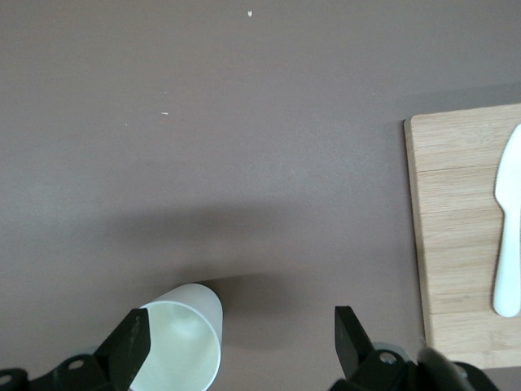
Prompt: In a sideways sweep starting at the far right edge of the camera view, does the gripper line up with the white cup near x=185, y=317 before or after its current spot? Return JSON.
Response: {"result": "after"}

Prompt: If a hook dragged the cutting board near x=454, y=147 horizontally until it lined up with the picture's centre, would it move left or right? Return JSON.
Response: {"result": "left"}

